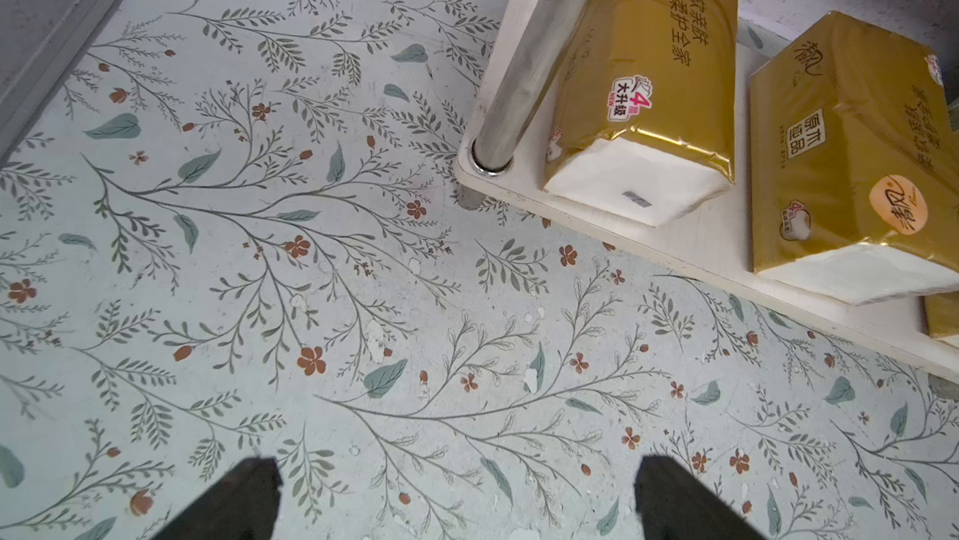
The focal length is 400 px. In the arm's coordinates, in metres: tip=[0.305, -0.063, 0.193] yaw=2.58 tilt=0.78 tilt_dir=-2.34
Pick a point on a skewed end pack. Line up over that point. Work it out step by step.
Skewed end pack: pixel (862, 231)
Where the gripper would land: (414, 415)
Offset right in the picture ≈ 0.225 m
Offset up in the picture ≈ 0.090 m
Picture right, in the arm's axes = (cos(yaw), sin(yaw)) = (cos(2.58), sin(2.58)) = (-0.846, 0.533)
Picture up, in the arm's axes = (-sin(yaw), cos(yaw)) = (-0.533, -0.846)
Move = offset right * picture right + offset up * picture up = 0.225 * (-0.846, 0.533) + 0.090 * (-0.533, -0.846) = (-0.238, 0.044) m
Target = tip + move = (0.305, -0.063) + (-0.238, 0.044) = (0.067, -0.019) m
Length of the move = sqrt((-0.238)^2 + 0.044^2) = 0.242 m
Lined up before moving (within 0.02 m)? 0.242 >= 0.02, so no
